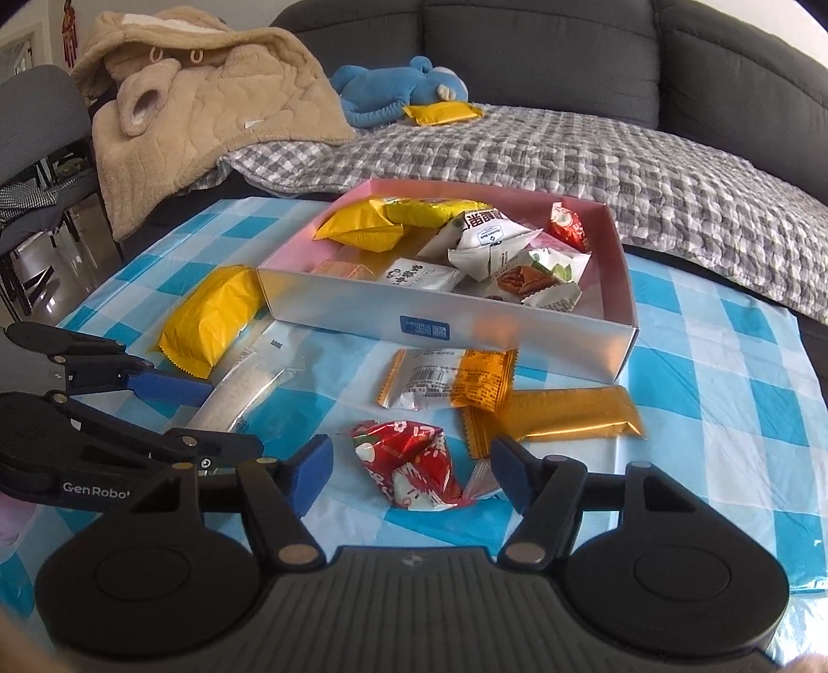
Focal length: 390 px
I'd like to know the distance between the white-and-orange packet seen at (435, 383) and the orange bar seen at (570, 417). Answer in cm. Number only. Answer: 7.5
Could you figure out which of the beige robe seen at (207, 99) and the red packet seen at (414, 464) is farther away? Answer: beige robe
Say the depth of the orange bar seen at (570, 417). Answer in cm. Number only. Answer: 19.1
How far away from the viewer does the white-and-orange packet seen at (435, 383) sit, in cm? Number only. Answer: 20.7
